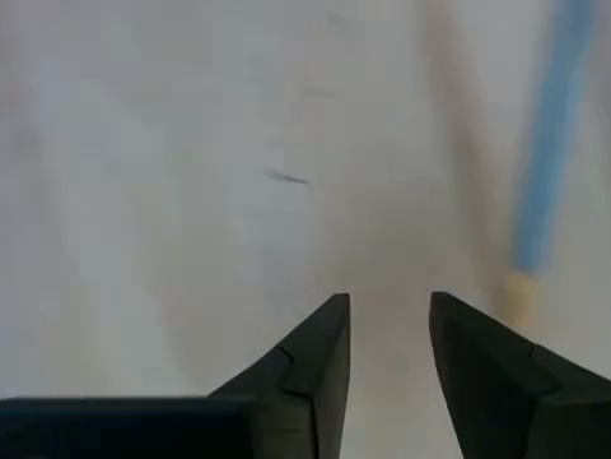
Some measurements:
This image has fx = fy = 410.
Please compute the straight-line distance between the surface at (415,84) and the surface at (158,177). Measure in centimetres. Around 9.4 centimetres.
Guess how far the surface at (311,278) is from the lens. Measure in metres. Around 0.141 metres.
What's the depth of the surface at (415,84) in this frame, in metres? Around 0.132 metres.
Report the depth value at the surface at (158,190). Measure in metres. Around 0.151 metres.
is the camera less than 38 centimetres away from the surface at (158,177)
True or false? True.
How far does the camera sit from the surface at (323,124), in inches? Around 5.5 inches.
